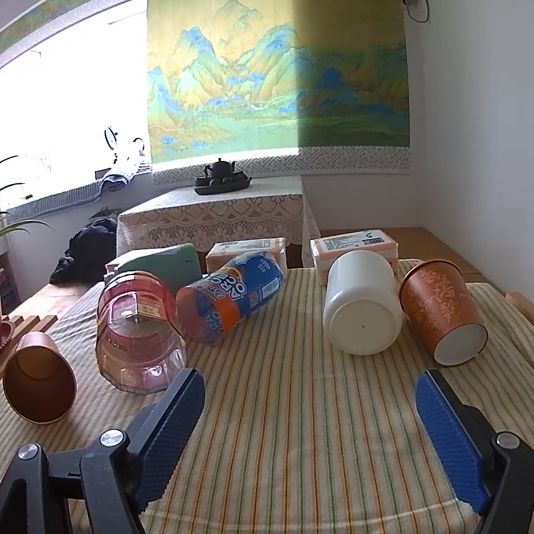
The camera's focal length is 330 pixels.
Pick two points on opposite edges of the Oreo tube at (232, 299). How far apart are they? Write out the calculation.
Physical span ≈ 5.8 cm
Opposite edges: (211, 273), (246, 316)
Span in pixels = sqrt((246 - 211)^2 + (316 - 273)^2) = 55 px
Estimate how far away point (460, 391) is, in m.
0.231
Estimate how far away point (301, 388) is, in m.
0.262
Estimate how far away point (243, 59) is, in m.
1.413
